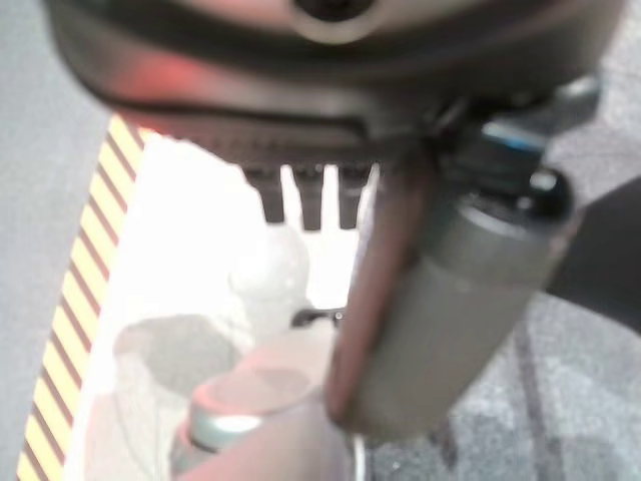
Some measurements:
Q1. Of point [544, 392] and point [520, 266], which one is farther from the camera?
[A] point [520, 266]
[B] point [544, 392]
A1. [B] point [544, 392]

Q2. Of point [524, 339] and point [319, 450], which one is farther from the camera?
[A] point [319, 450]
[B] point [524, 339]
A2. [B] point [524, 339]

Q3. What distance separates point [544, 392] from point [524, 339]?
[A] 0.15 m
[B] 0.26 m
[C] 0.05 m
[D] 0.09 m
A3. [D] 0.09 m

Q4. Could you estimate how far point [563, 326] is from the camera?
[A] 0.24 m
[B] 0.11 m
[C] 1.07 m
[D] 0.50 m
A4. [D] 0.50 m

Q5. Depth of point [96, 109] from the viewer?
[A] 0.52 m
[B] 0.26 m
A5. [A] 0.52 m

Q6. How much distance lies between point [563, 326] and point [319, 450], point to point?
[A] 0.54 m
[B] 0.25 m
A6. [A] 0.54 m

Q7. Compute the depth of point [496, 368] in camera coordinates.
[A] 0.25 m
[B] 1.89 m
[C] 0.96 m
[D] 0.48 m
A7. [D] 0.48 m

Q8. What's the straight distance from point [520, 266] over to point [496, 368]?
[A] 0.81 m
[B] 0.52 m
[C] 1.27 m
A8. [B] 0.52 m

